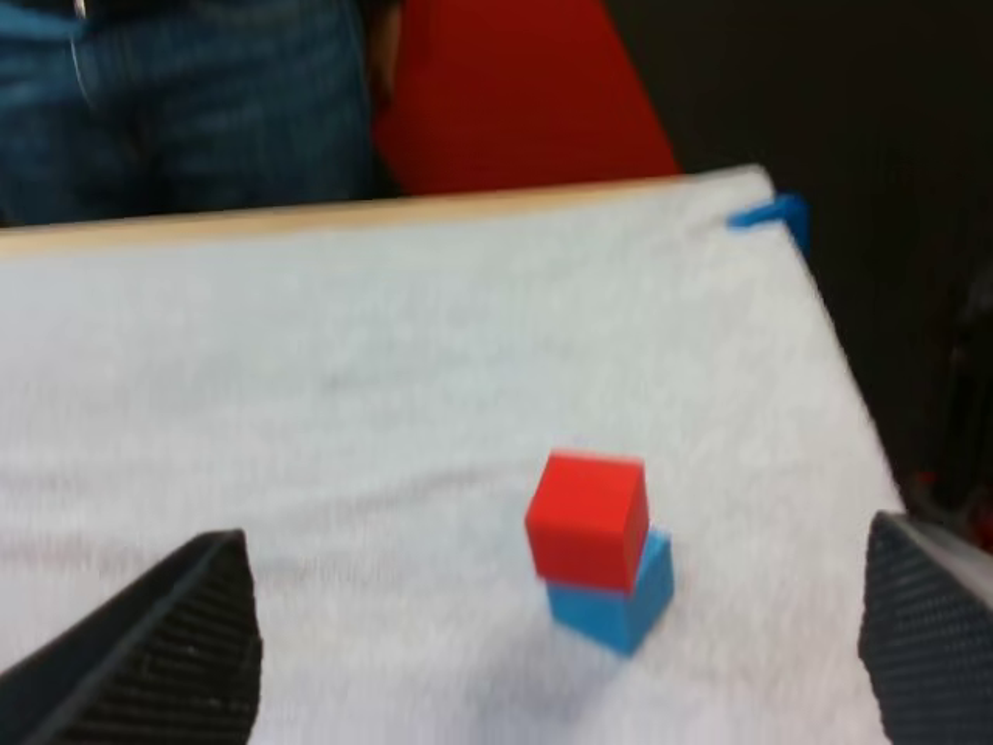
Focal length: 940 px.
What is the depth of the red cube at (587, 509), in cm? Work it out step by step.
Actual size ≈ 5.1 cm
Edge pixels: (578, 583), (595, 457)
Size in pixels = √((595 - 578)² + (583 - 457)²) = 127 px
Distance from the camera = focal length · actual size / size in pixels = 940 · 5.1 / 127 = 37.7 cm
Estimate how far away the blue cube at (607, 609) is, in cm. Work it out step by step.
Actual size ≈ 4.9 cm
Edge pixels: (571, 628), (673, 575)
Size in pixels = √((673 - 571)² + (628 - 575)²) = 115 px
Distance from the camera = focal length · actual size / size in pixels = 940 · 4.9 / 115 = 40.1 cm
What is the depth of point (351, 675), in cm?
40.1
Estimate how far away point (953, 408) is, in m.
0.843
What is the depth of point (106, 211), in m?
0.810
